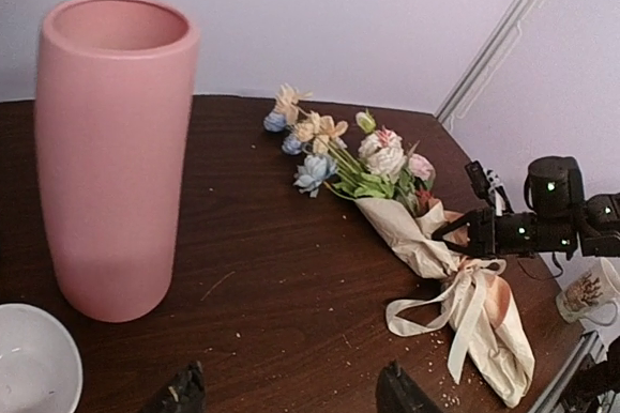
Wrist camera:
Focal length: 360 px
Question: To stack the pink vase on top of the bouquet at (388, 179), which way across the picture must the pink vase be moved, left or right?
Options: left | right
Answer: right

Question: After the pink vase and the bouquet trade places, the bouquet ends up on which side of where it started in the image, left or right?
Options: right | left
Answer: left

